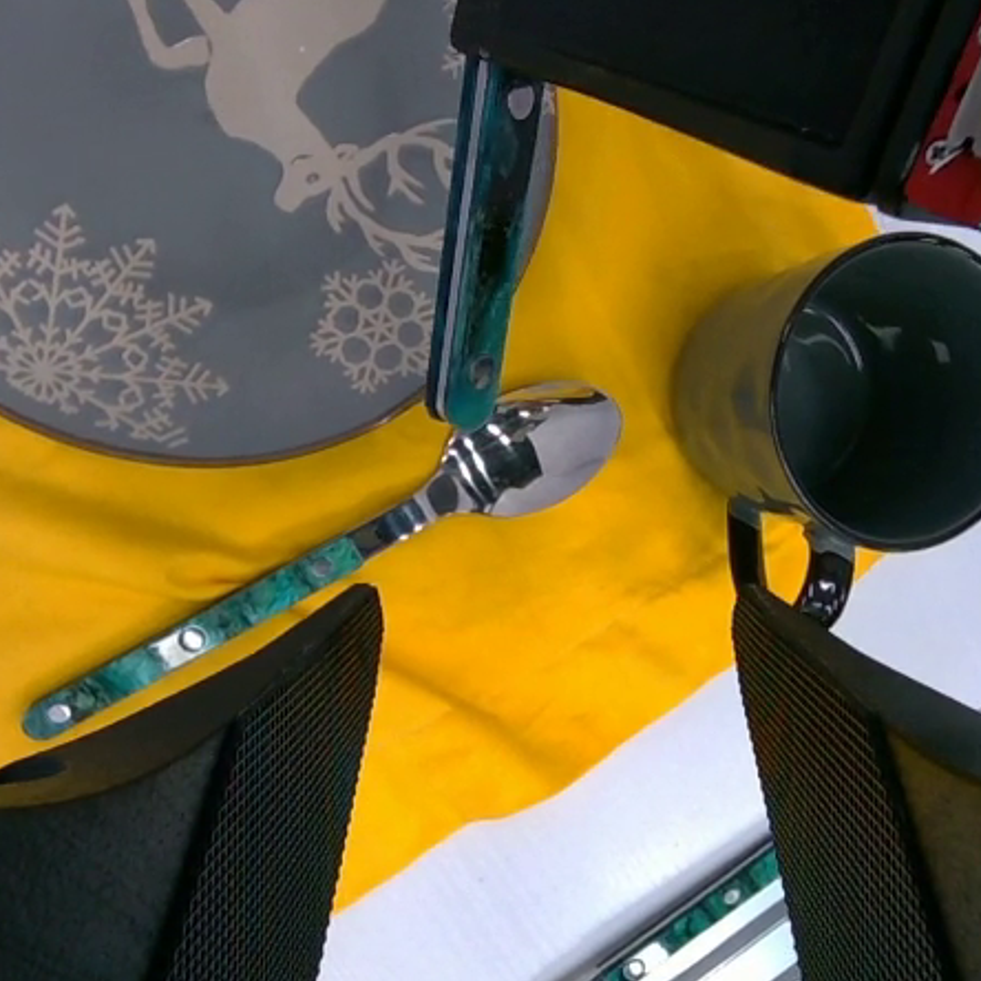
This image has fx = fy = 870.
[request] Determine the left-right offset of the spoon handle at column 275, row 593 from the fingertips. Give it in centimeters. Positive means right.
[reply] -9.3
[request] Sideways distance, fingertips to the plate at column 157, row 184, in centimeters? Count right as positive.
[reply] -12.1
[request] Give the horizontal offset in the image from the fingertips to the yellow cloth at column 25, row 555. Give it in centimeters. Use signs: + is right.
[reply] -16.1
[request] Camera-to-spoon handle at column 275, row 593 range, in centimeters?
[reply] 28.0
[request] How far ahead, along the approach direction, is the dark cup from the gripper fingers, in centimeters?
[reply] 15.9
[request] distance left right from fingers to the dark cup, in centimeters? Count right as positive.
[reply] 11.3
